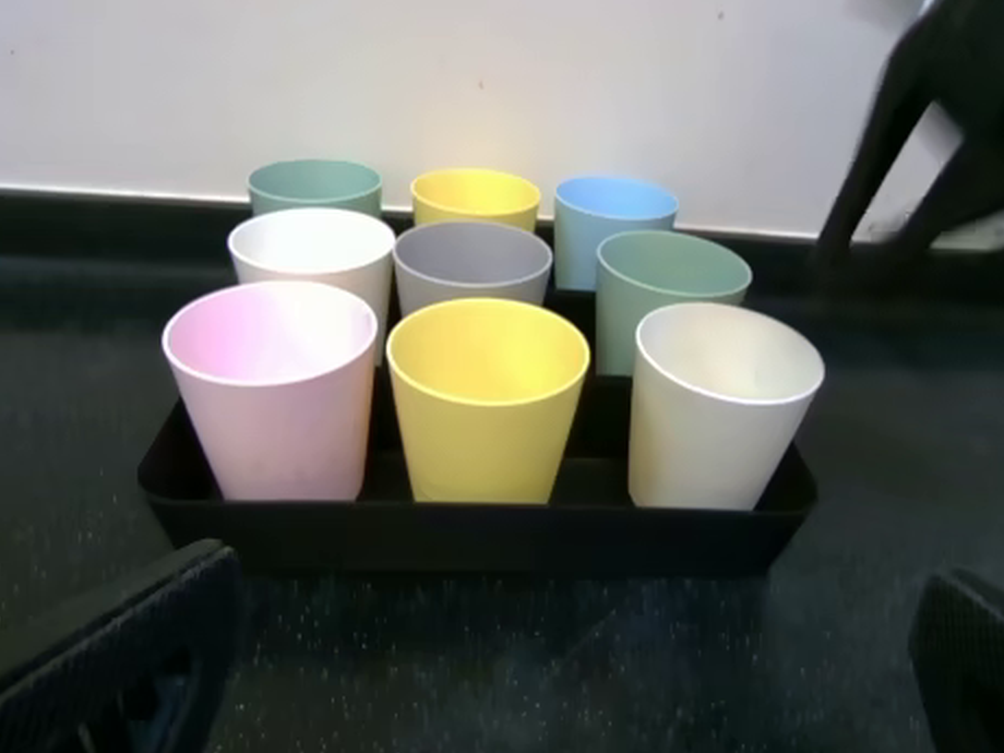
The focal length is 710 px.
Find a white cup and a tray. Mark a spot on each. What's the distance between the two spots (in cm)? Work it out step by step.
White cup: pixel (725, 402), depth: about 24.7 cm
Tray: pixel (470, 529), depth: about 26.6 cm
Gap across the image: about 10.3 cm
Depth gap = 26.6 - 24.7 = 1.9 cm
Total distance = sqrt(gap across the image^2 + depth gap^2) = sqrt(10.3^2 + 1.9^2) = 10.5 cm
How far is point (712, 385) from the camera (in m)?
0.307
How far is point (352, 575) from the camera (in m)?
0.281
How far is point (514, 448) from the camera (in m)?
0.249
